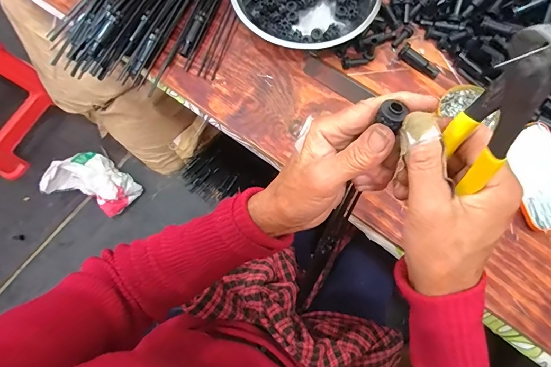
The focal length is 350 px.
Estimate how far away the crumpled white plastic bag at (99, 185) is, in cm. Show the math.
Edge pixels: (50, 164), (138, 196)
True size ≈ 32.5 cm
Size in the image = √((138 - 50)² + (196 - 164)²) = 94 px
Depth = focal length × true size / size in the image = 350 × 32.5 / 94 = 121.0 cm
